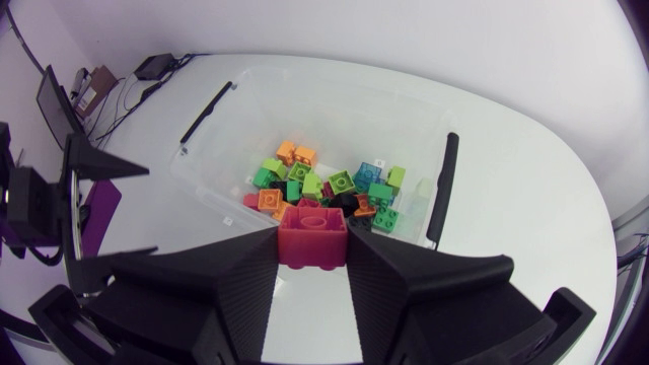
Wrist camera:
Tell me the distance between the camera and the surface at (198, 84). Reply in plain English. Roughly 62.1 centimeters from the viewpoint.
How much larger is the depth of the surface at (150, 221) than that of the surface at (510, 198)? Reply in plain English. Estimated 10.4 centimeters.
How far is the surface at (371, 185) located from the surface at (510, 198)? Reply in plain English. It's about 27.9 centimeters.
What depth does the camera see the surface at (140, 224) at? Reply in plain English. I'd estimate 41.1 centimeters.
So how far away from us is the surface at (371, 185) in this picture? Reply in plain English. Looks like 30.7 centimeters.
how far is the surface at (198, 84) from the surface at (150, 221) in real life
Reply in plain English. I get 43.8 centimeters.
